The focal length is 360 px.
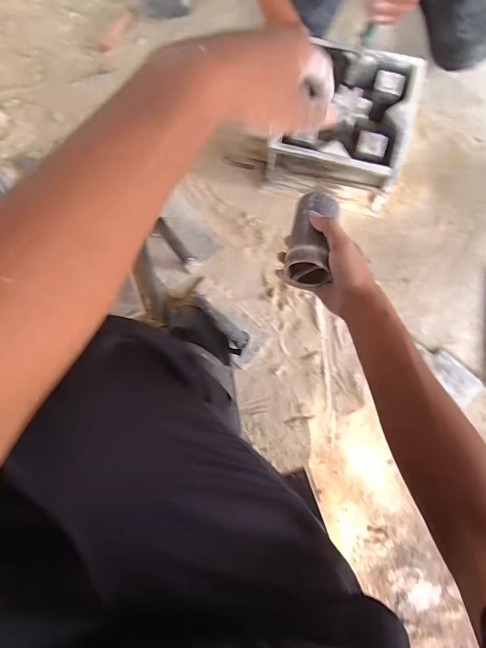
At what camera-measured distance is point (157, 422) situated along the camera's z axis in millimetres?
251

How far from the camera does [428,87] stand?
0.755 m

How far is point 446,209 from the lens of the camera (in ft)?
2.335

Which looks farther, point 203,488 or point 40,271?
point 203,488

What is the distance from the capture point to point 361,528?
0.662m

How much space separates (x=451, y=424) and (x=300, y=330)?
0.387m

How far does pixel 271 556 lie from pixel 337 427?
40.3 centimetres

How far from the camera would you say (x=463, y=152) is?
0.718 metres

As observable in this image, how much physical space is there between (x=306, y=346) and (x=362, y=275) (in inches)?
12.20

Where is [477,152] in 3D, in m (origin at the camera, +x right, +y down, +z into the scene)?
(0.460, -0.337, 0.715)

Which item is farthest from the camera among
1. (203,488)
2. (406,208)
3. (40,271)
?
(406,208)

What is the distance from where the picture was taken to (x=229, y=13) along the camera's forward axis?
830 mm

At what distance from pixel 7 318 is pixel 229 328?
50.9cm

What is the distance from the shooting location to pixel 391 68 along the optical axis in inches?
24.77

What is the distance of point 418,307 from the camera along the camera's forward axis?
2.298ft

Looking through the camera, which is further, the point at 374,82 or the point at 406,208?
the point at 406,208

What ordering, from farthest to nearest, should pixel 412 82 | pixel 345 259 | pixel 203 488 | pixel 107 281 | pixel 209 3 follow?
1. pixel 209 3
2. pixel 412 82
3. pixel 345 259
4. pixel 203 488
5. pixel 107 281

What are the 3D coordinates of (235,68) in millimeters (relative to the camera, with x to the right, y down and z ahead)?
(-4, -150, 213)

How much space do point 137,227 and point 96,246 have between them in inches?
1.13

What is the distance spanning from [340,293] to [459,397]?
40.0 cm

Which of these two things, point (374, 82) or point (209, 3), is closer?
point (374, 82)

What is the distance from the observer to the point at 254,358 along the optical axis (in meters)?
0.705

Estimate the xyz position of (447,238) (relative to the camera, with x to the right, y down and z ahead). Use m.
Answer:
(0.397, -0.166, 0.706)
